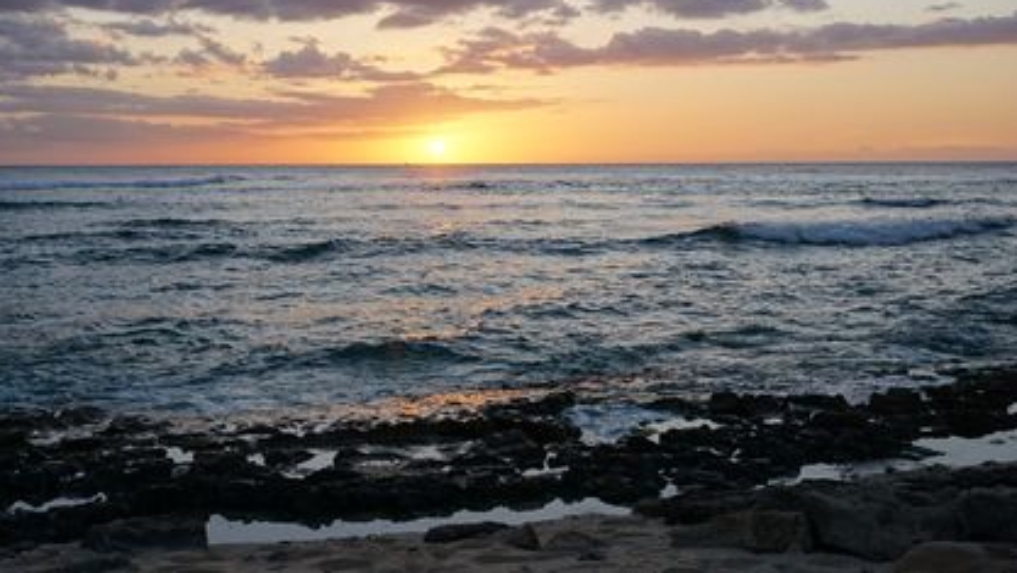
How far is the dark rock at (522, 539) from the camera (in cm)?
759.0
